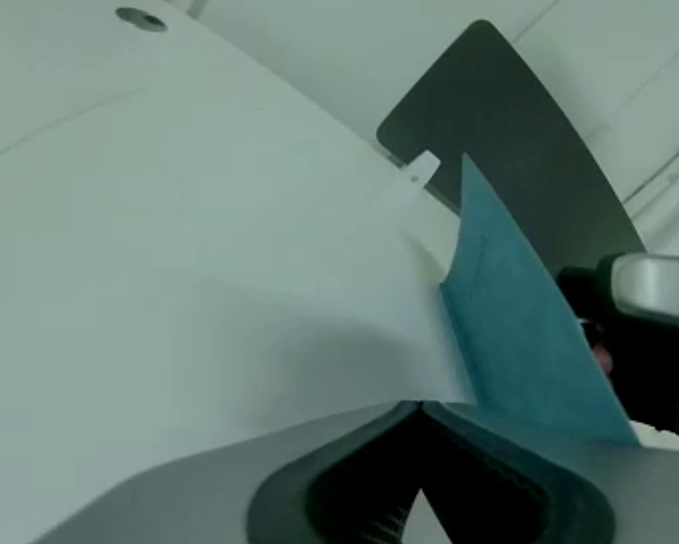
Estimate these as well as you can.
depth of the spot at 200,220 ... 19.4 centimeters
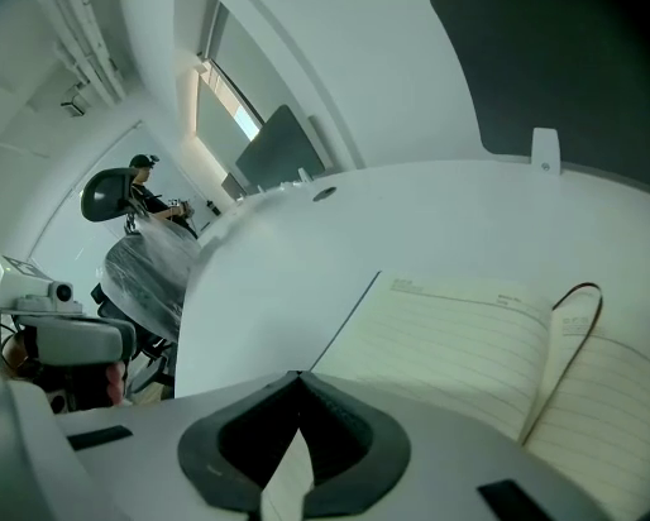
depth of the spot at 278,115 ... 51.0 centimeters
